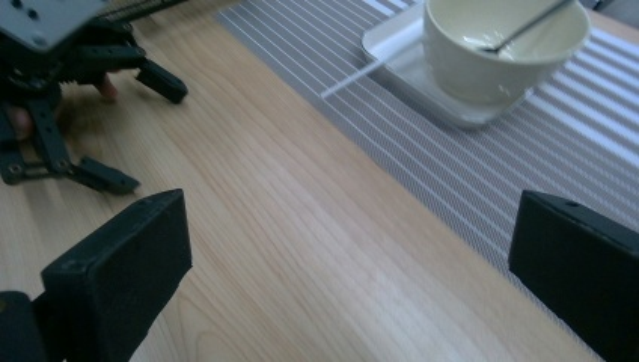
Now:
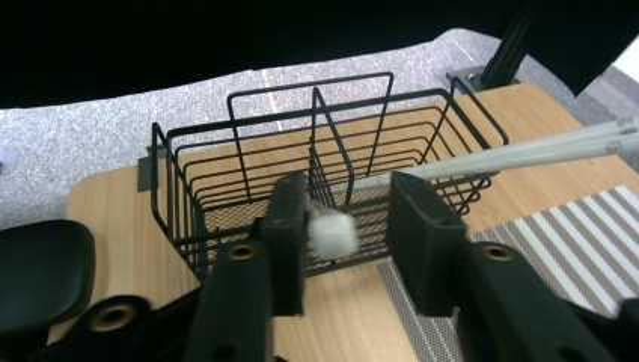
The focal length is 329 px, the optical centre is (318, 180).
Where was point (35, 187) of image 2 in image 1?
out of view
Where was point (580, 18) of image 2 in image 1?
out of view
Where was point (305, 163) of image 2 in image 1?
out of view
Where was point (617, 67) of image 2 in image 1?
out of view
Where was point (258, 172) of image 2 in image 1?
out of view
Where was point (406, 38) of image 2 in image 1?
out of view
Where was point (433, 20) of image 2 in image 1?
out of view
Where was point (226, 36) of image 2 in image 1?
out of view
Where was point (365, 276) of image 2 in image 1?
[202, 22]
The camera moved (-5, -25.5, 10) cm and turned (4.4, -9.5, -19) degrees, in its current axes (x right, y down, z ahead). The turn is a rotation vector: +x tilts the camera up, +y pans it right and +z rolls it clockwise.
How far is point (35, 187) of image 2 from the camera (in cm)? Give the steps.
Match in image 1: out of view, so can't triangulate
Estimated depth ≈ 106.8 cm
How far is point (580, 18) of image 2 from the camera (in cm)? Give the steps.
Match in image 1: out of view, so can't triangulate
Estimated depth ≈ 107.2 cm
